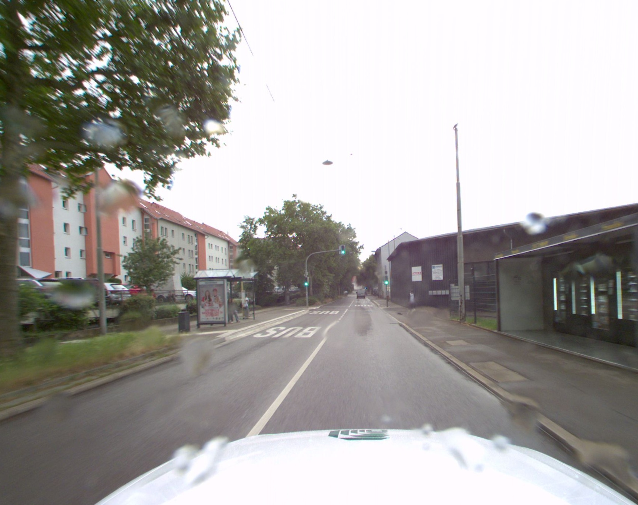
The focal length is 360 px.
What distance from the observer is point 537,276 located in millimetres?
11099

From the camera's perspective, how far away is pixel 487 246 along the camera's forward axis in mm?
25330

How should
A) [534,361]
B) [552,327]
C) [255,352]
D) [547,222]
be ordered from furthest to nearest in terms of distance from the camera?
[547,222] → [552,327] → [255,352] → [534,361]

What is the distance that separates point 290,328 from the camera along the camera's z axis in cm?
1622

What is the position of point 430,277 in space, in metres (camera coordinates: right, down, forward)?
(9.26, 2.00, 28.92)

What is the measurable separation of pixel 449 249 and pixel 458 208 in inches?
516

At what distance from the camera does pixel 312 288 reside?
47.3 meters

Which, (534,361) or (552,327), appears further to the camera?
(552,327)

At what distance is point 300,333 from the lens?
13.8m

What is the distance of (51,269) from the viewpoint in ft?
126

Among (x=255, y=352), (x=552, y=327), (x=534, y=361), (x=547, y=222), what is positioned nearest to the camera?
(x=534, y=361)

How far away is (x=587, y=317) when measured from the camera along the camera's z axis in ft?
35.2

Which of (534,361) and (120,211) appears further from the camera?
(120,211)

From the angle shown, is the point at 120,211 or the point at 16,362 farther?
the point at 120,211

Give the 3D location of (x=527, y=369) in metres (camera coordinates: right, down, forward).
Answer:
(3.76, 2.07, 5.97)

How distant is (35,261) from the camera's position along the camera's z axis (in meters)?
37.3

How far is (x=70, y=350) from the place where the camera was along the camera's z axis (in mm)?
7606

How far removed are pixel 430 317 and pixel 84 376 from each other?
703 inches

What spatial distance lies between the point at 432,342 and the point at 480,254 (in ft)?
59.2

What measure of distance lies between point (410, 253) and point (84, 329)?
23.1 m

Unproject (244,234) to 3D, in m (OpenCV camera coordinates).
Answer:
(-9.95, -2.30, 51.31)

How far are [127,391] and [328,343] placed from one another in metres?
6.12

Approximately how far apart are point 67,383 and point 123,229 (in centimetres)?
5252
